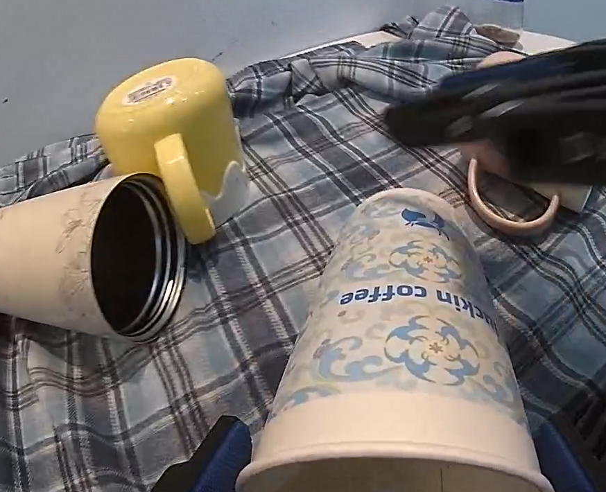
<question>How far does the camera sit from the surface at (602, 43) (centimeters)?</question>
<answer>12.4 centimeters</answer>
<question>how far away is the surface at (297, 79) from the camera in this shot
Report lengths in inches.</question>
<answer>14.4 inches</answer>
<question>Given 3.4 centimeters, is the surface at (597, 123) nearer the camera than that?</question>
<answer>No</answer>
